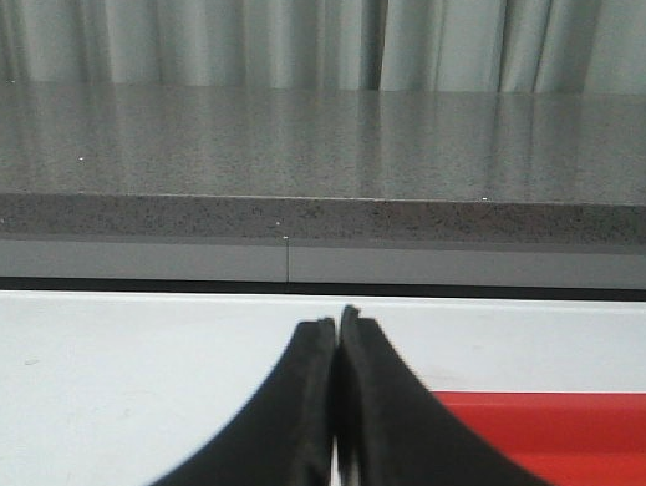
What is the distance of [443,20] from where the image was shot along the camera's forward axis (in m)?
1.087

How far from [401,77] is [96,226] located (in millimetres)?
731

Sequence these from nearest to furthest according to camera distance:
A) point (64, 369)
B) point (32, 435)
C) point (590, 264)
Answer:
point (32, 435) → point (64, 369) → point (590, 264)

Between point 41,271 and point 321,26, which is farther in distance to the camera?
point 321,26

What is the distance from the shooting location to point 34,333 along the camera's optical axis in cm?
51.9

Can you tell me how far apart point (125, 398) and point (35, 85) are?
2.842ft

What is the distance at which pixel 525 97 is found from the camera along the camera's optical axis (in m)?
1.041

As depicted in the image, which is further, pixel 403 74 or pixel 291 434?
pixel 403 74

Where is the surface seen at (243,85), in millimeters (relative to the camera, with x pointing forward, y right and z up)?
(1174, -154, 305)

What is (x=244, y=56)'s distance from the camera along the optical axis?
1.157 meters

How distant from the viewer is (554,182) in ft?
1.924

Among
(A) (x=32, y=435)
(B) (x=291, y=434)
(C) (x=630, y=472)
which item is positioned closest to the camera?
(B) (x=291, y=434)

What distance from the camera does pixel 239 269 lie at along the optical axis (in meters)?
0.587

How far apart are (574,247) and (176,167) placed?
1.307 ft

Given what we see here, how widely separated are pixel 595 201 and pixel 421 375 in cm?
22.7

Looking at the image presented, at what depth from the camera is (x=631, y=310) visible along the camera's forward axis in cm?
55.1

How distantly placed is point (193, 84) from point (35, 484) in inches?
35.45

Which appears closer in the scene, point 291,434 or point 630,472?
point 291,434

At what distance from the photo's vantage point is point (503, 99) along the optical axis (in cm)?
102.9

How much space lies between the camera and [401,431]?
79mm

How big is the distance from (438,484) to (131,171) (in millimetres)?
598

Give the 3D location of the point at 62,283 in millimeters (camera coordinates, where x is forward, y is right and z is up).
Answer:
(599, -250, -39)

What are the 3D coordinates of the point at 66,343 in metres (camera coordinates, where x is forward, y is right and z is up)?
(0.506, -0.207, -0.081)
